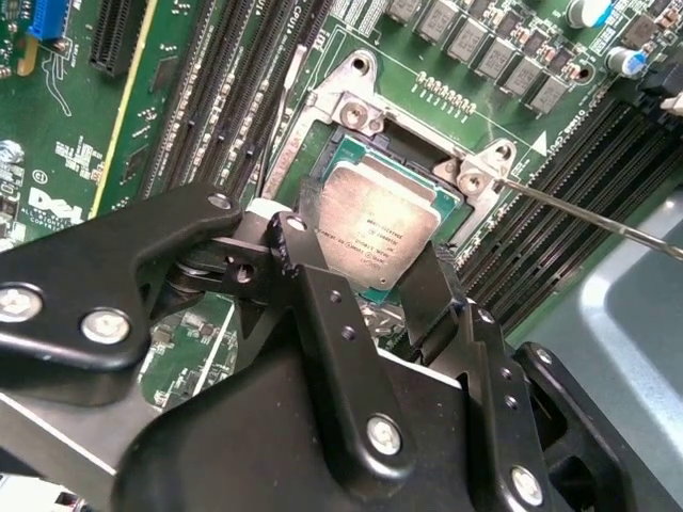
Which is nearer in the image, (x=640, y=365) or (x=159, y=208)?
(x=159, y=208)

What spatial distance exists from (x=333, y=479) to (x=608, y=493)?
64 mm

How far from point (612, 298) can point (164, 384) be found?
20.2 cm

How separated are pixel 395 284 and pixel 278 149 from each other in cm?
6.8

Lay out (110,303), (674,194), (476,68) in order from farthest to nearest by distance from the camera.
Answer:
(674,194), (476,68), (110,303)

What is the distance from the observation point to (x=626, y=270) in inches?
6.33

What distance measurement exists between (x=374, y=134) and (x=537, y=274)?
0.284ft

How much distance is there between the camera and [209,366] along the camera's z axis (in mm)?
199

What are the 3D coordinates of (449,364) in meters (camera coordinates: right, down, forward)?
(0.028, 0.028, 0.106)

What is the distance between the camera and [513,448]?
0.244 feet

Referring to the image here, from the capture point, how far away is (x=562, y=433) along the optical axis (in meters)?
0.10

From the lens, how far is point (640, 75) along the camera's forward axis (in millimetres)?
124

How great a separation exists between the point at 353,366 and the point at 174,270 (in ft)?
0.17

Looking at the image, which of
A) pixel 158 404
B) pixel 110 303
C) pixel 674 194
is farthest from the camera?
pixel 158 404

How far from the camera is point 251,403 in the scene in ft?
0.21

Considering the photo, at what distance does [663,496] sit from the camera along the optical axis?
0.09m

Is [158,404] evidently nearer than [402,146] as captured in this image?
No

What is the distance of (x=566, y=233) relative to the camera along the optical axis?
15.5 centimetres

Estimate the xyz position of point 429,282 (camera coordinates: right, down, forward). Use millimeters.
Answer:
(29, 9, 137)

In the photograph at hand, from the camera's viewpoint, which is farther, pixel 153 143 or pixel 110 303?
pixel 153 143

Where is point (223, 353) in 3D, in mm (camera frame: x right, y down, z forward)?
(-54, 46, 195)

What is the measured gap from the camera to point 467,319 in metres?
0.11

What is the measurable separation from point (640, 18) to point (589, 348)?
0.11 m
